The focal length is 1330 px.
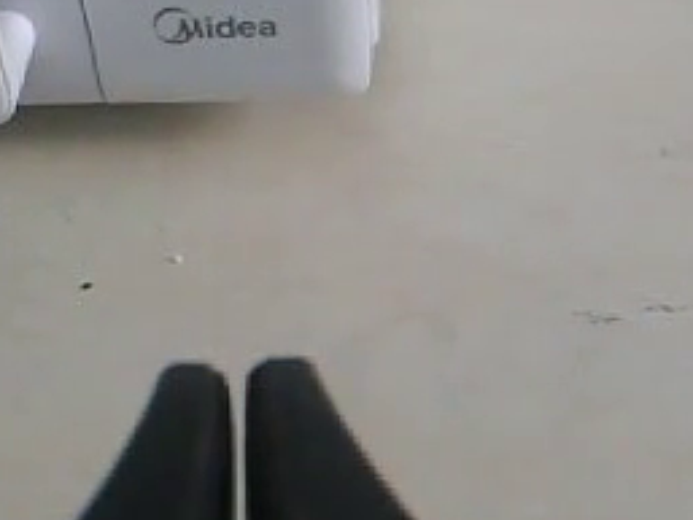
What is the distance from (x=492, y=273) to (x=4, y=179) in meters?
0.15

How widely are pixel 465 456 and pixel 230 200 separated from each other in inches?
4.30

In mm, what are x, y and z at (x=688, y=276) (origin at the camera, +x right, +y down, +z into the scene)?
(88, 3, 357)

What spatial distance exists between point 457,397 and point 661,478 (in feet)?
0.16

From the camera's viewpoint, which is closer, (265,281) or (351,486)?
(351,486)

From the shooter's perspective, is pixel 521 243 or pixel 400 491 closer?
pixel 400 491

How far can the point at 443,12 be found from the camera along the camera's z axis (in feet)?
1.47

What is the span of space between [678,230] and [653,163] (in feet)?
0.09

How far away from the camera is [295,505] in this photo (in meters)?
0.09

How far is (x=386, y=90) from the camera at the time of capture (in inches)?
16.55

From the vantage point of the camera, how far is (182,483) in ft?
0.31

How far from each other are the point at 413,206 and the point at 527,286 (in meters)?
0.04

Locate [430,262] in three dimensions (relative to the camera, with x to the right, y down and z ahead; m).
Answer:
(0.022, 0.000, 0.365)

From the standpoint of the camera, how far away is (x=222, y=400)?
0.355 feet

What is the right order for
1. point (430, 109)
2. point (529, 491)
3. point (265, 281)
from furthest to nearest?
1. point (430, 109)
2. point (265, 281)
3. point (529, 491)

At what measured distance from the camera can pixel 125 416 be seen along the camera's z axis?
13.08 inches

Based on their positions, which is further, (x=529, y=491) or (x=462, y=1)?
(x=462, y=1)

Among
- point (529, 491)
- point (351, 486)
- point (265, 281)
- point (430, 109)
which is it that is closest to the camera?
point (351, 486)

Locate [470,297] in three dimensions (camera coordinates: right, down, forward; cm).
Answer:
(3.2, 1.0, 35.5)

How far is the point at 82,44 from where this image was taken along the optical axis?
1.228 ft

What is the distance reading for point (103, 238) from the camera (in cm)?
37.8

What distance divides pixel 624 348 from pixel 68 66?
173mm

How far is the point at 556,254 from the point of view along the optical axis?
0.36 meters
